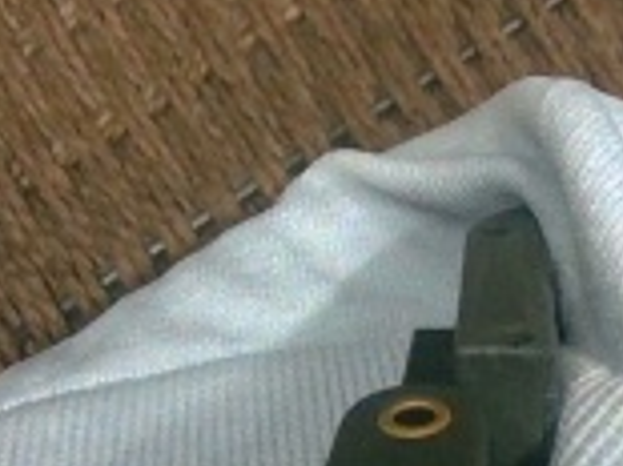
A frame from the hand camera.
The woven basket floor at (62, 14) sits 7.7 inches from the camera.
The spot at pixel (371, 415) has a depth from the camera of 2.9 inches.
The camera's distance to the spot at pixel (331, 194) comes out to 5.8 inches.
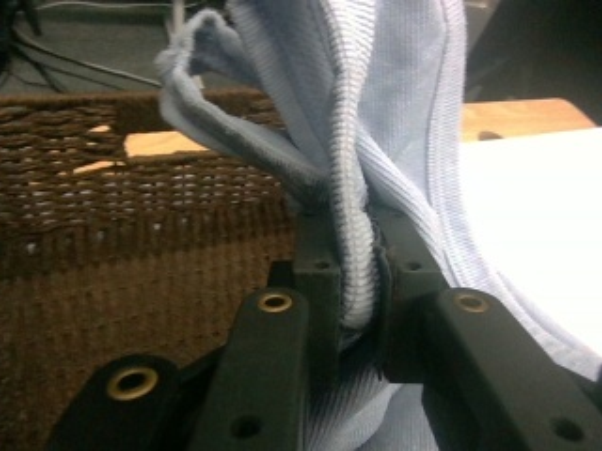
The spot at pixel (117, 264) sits 11.7 inches from the camera.
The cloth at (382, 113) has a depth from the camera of 4.9 inches.
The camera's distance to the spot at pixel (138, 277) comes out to 11.6 inches.
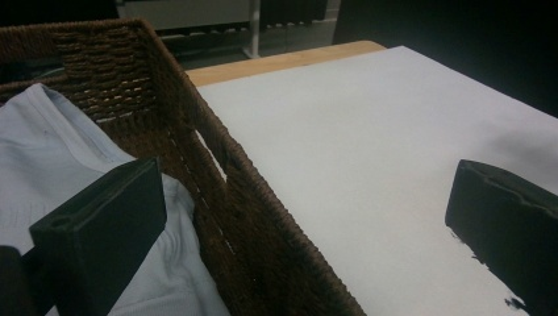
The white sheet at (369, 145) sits 14.7 inches from the camera.
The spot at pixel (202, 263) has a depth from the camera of 8.0 inches.
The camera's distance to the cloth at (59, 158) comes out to 9.0 inches.
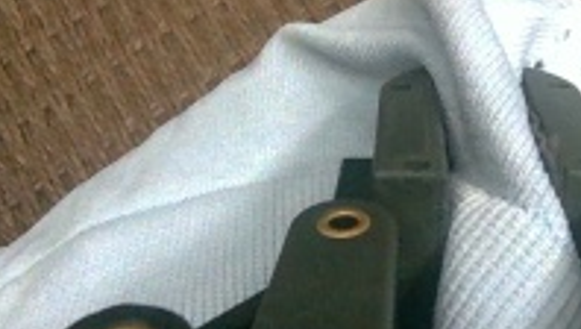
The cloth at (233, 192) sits 5.4 inches from the camera.
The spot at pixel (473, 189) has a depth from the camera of 3.3 inches.
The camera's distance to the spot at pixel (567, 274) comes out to 2.9 inches.
